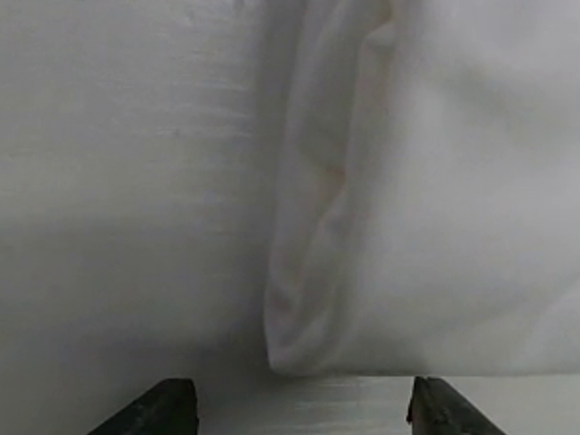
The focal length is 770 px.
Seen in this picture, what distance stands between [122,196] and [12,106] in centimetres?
2.2

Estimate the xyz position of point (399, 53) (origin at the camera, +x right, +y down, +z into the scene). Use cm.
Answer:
(1.6, -2.3, 11.3)

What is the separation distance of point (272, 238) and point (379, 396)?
1.80 inches

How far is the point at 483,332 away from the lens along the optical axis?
0.132 metres

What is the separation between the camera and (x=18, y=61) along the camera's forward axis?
126 mm

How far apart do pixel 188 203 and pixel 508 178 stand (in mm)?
56

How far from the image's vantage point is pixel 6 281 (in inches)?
5.27

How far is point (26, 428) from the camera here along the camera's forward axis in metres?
0.141

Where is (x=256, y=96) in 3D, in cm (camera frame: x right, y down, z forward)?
(-0.6, -2.1, 13.9)

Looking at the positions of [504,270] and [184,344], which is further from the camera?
[184,344]

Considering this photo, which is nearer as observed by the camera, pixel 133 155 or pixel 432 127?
pixel 432 127

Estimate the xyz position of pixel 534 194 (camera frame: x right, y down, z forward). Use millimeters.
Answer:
(40, -4, 125)

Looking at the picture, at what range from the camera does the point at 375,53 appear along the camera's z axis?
0.382ft

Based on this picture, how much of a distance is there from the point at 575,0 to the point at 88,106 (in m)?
0.079

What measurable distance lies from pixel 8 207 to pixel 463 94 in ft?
0.250

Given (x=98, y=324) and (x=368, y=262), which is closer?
(x=368, y=262)

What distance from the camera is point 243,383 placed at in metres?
0.153

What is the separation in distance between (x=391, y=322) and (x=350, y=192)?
2.3 cm

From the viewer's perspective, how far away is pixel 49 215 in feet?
0.438

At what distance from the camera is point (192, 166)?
13.9 centimetres

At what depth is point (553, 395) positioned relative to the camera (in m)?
0.180
